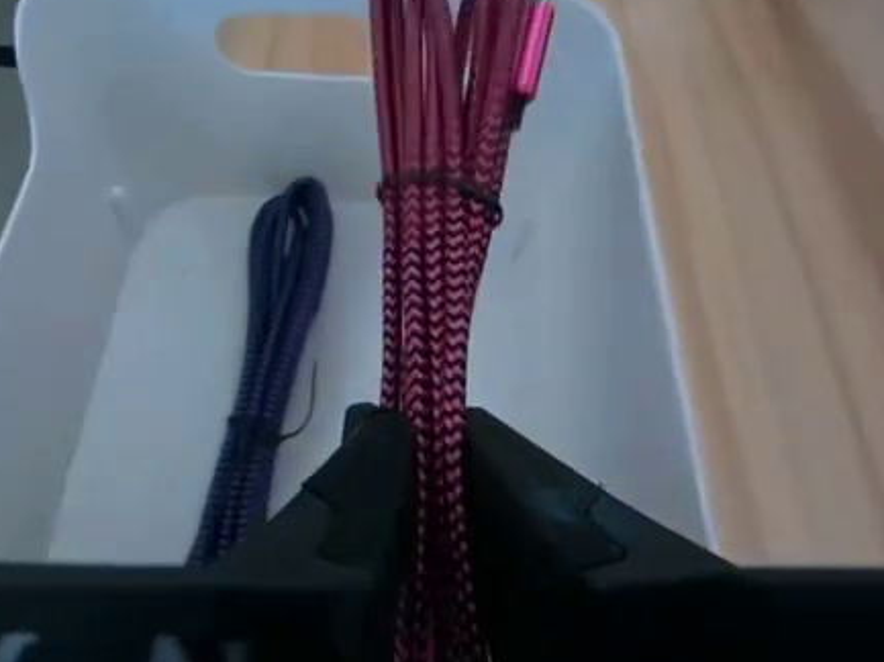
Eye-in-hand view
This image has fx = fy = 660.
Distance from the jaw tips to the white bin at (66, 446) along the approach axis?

Along the tool axis, the white bin sits beyond the tool tip by 47 mm.

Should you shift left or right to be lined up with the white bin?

To center on the white bin, the arm must translate left.

